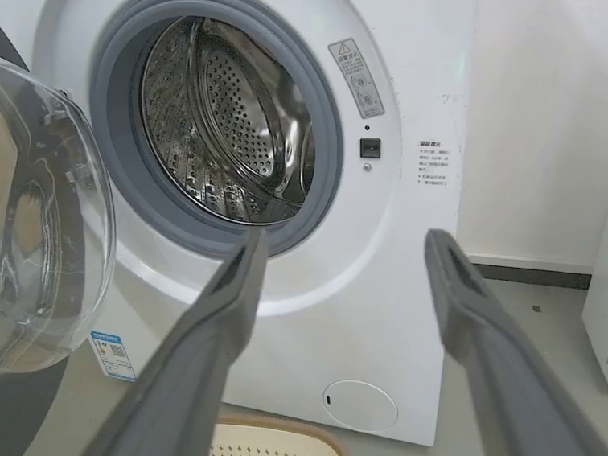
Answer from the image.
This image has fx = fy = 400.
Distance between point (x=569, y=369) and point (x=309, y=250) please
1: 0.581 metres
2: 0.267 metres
1
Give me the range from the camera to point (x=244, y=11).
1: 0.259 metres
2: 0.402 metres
2
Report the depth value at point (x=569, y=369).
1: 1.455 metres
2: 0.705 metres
2
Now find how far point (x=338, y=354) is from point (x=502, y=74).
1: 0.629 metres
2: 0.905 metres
1
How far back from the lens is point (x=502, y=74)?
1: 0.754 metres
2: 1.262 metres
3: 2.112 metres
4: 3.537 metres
1
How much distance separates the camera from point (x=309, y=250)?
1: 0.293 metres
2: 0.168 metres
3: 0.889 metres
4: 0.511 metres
4
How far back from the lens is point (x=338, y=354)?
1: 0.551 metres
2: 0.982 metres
1
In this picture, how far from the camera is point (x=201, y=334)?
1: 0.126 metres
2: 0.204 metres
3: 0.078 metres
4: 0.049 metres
3
